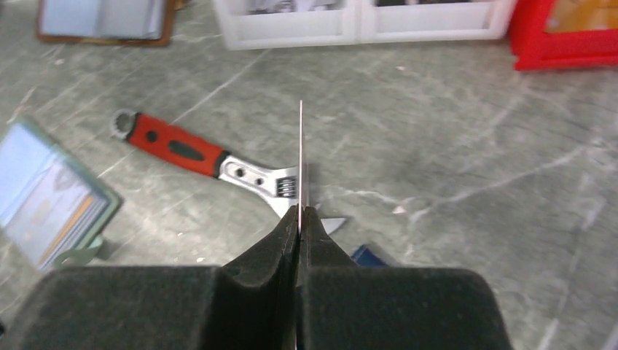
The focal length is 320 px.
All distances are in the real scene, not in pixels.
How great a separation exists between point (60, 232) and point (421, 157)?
0.357 m

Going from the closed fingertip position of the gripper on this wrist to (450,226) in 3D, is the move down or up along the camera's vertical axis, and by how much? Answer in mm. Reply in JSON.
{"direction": "down", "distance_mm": 28}

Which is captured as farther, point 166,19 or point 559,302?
point 166,19

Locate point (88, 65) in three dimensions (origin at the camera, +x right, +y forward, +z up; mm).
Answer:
(-248, 343, 119)

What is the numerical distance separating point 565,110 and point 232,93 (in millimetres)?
309

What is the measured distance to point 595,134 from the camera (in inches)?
10.78

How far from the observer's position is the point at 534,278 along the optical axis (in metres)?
0.268

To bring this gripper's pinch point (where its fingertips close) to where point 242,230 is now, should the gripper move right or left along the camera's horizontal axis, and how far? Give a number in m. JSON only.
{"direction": "left", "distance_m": 0.063}

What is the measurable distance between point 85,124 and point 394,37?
327 mm

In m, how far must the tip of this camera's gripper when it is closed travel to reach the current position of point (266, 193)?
0.148

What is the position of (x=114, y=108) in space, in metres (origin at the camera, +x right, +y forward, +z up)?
(-0.213, 0.333, 0.069)

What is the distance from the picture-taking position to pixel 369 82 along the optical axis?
303 millimetres

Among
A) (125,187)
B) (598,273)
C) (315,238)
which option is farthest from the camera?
(125,187)

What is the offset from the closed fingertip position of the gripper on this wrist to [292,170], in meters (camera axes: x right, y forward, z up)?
(-0.014, 0.141, 0.021)

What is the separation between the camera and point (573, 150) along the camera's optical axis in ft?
0.900

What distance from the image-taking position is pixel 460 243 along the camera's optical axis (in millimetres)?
278

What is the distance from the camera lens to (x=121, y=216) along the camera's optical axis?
319 millimetres

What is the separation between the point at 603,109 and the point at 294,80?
0.916ft

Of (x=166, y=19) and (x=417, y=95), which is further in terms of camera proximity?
(x=166, y=19)

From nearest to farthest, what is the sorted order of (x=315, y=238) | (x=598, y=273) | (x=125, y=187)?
(x=315, y=238)
(x=598, y=273)
(x=125, y=187)

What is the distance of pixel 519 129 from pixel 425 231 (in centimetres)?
12.5

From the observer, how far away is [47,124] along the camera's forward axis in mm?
341

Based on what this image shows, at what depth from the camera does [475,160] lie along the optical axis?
0.284 m

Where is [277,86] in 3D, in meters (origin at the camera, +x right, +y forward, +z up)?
(-0.037, 0.314, 0.086)

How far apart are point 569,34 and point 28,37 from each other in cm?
53.7

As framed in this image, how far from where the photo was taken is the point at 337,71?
0.308m

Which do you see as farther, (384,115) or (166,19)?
(166,19)
